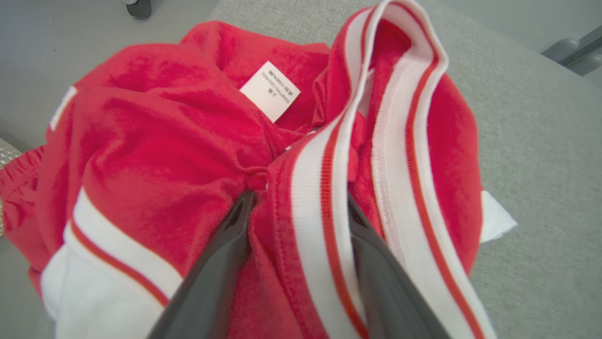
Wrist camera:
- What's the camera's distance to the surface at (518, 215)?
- 165 mm
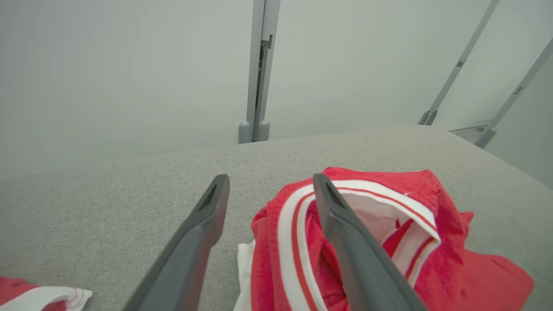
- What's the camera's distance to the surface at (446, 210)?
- 181 mm
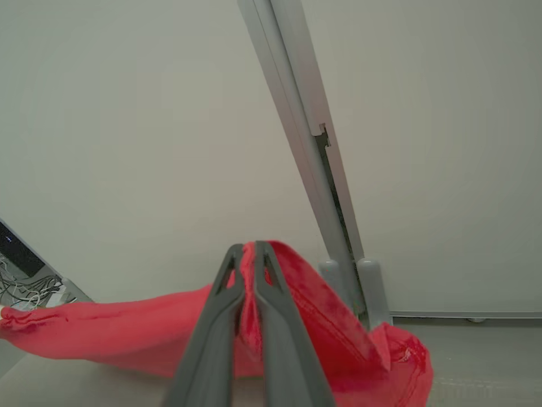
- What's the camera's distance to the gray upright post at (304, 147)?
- 402 mm
